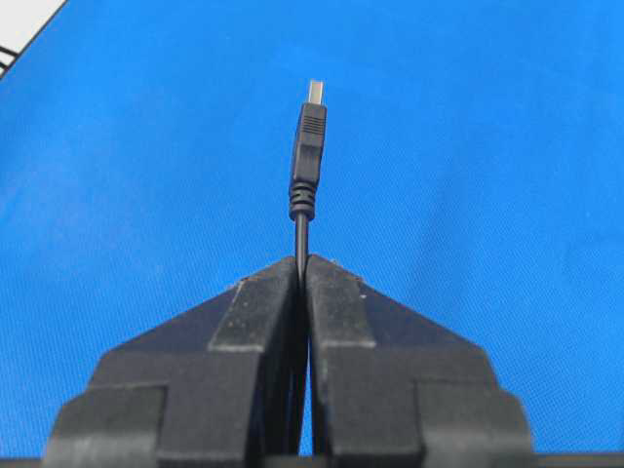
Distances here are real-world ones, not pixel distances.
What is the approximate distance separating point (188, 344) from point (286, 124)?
0.20 metres

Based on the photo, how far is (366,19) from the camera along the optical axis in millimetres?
324

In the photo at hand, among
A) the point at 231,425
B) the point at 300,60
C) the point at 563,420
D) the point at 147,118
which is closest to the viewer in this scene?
the point at 231,425

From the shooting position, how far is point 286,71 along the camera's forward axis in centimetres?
30.2

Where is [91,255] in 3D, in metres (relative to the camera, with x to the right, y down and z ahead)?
(-0.085, 0.005, 0.248)

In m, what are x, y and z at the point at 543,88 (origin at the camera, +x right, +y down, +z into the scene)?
(0.116, -0.076, 0.311)

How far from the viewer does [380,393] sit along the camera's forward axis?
81 millimetres

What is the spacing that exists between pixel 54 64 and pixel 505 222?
21.6 centimetres

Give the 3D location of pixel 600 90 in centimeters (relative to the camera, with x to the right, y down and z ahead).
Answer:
(14.4, -7.5, 31.3)

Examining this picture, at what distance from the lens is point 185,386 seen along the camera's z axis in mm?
82

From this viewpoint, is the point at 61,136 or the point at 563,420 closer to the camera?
the point at 563,420

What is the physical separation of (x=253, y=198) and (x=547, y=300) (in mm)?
127

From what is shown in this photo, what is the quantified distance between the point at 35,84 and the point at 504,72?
22.3 cm

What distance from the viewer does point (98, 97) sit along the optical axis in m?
0.29

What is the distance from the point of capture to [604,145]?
0.30m

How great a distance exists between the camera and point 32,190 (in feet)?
0.85

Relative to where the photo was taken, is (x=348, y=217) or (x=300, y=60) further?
(x=300, y=60)

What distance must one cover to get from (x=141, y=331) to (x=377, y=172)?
12.0cm

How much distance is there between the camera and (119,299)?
0.789ft

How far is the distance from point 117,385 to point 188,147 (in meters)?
0.21

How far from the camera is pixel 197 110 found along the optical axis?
0.942ft

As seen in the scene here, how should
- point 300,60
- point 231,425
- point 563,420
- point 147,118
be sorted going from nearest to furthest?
1. point 231,425
2. point 563,420
3. point 147,118
4. point 300,60

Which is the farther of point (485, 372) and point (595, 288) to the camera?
point (595, 288)
